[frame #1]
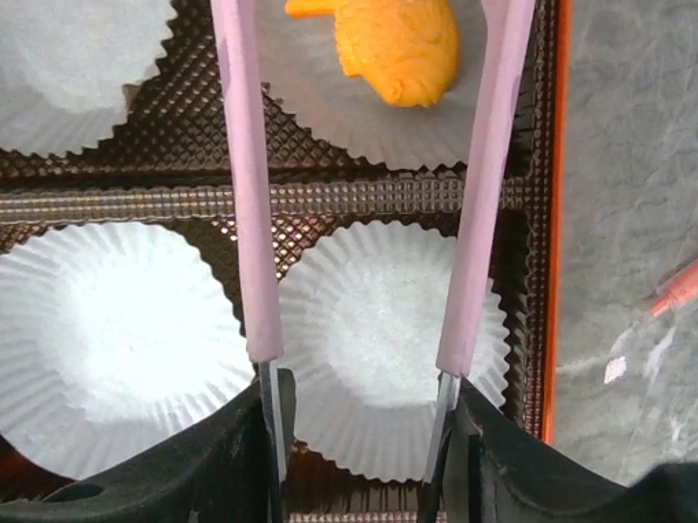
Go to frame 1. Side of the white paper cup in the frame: left.
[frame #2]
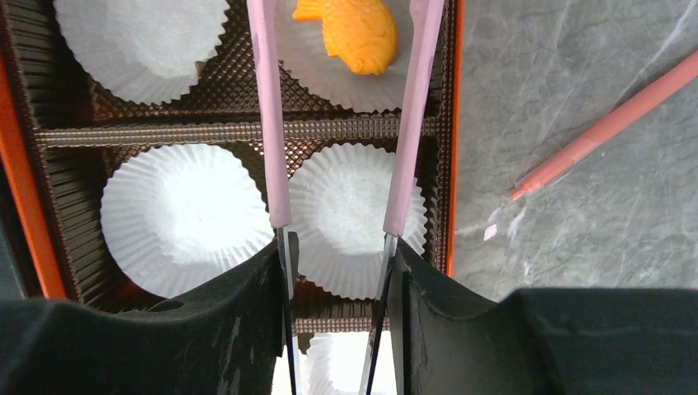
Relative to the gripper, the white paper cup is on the left.
